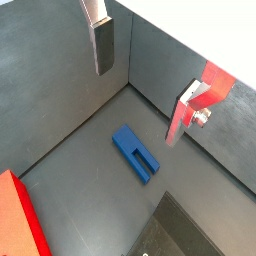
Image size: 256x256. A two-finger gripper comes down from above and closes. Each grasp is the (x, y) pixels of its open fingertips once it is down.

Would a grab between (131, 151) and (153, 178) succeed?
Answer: No

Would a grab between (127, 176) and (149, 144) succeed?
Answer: Yes

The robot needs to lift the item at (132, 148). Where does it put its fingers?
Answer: [[123, 165], [145, 143]]

